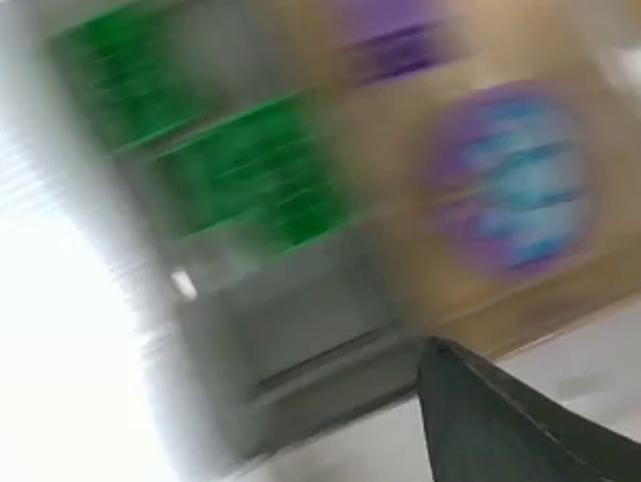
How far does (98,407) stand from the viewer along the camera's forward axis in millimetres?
321

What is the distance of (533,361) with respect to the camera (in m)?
0.321

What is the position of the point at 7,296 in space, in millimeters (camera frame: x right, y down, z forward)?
(-121, 22, 319)

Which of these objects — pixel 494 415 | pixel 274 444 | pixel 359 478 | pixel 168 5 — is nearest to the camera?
pixel 494 415

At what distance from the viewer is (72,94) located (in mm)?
292

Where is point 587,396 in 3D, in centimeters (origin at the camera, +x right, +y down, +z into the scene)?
(9.6, 5.6, 32.1)

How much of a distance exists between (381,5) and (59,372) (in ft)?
0.589

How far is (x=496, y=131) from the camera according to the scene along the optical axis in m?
0.283

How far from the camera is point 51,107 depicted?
31.5 cm

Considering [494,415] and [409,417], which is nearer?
[494,415]

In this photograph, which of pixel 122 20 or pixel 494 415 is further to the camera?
pixel 122 20

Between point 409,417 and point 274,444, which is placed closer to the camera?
point 274,444

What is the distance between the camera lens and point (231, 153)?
0.284m

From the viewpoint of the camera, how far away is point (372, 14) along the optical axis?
0.954 feet

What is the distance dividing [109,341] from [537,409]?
23.5cm

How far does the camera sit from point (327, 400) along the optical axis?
12.30 inches

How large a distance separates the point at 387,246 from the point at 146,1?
0.396ft

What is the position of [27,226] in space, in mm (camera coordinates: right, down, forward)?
(-113, -5, 318)

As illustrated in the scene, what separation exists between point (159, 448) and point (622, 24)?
228mm

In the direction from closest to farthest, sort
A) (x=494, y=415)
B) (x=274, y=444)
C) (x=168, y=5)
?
(x=494, y=415)
(x=274, y=444)
(x=168, y=5)

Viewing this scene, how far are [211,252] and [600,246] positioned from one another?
0.458ft

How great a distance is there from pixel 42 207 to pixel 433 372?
217 mm

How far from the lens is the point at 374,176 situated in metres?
0.291
